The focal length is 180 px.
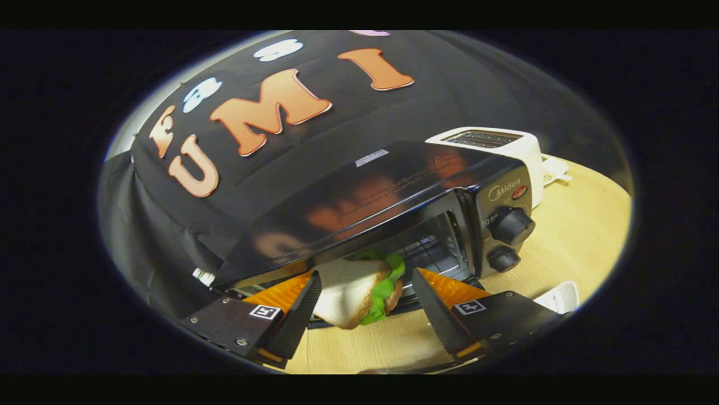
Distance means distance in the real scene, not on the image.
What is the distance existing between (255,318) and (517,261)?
184mm

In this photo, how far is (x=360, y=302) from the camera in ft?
0.47

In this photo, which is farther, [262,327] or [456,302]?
[456,302]

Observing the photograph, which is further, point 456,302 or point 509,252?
point 509,252

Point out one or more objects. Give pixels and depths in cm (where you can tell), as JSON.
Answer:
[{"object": "open black toaster oven", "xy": [393, 190]}, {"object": "triangular white-bread lettuce sandwich", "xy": [356, 289], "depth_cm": 15.5}]

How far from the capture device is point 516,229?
0.08m

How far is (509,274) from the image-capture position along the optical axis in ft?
0.47

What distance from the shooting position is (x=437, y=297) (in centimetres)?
9.0

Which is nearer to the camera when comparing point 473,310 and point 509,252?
point 473,310

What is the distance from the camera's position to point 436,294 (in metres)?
0.09

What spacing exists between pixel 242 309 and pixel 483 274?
0.610ft

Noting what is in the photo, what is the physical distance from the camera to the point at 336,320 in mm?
138

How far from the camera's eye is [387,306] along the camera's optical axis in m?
0.14

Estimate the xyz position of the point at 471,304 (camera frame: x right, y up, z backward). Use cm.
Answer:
(5.5, -5.5, -7.1)

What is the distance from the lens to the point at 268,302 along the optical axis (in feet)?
0.29

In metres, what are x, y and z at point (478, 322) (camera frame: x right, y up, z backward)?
(0.052, -0.058, -0.056)

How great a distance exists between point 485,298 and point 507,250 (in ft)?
0.23

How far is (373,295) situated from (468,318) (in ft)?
0.32
